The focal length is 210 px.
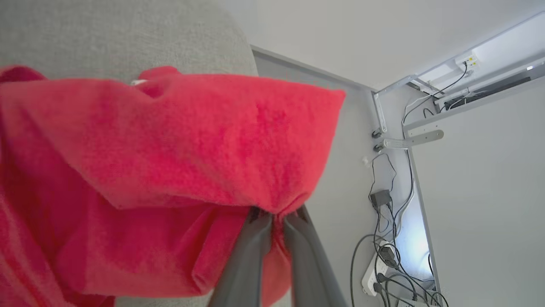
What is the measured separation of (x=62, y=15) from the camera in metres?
0.18

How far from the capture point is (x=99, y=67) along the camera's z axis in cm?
19.1

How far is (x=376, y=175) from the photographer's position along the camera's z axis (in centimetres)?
108.1

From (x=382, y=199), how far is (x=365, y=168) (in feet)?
0.58

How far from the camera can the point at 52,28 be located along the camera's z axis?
0.17 meters

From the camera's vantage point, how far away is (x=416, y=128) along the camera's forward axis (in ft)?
3.70

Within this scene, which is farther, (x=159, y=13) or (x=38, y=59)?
(x=159, y=13)

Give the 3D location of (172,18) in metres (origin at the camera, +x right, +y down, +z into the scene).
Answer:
(-0.120, -0.162, 0.250)

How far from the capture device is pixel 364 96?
1159 millimetres

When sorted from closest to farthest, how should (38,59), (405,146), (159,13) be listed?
(38,59)
(159,13)
(405,146)

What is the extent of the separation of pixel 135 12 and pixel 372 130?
1.17 m

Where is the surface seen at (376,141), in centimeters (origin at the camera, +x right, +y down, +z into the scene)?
(58.9, -6.0, 116.7)

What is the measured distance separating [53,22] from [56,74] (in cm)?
5.5

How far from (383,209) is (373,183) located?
134mm

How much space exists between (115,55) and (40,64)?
0.06 m

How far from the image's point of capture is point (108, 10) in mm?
209

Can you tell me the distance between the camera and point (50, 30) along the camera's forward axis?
0.17 metres

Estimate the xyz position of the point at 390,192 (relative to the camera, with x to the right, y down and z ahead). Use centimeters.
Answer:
(63.3, 21.8, 110.6)

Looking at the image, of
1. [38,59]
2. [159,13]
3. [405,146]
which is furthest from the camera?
[405,146]

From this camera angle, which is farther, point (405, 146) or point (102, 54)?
point (405, 146)

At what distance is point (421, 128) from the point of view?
3.642ft

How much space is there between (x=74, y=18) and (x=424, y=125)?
1.34 metres
